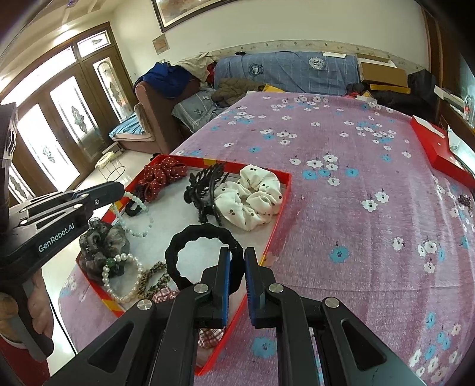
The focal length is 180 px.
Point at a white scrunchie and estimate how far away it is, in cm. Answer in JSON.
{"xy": [248, 202], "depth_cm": 22.4}
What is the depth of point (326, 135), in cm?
33.4
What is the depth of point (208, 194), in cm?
22.8
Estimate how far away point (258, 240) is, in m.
0.21
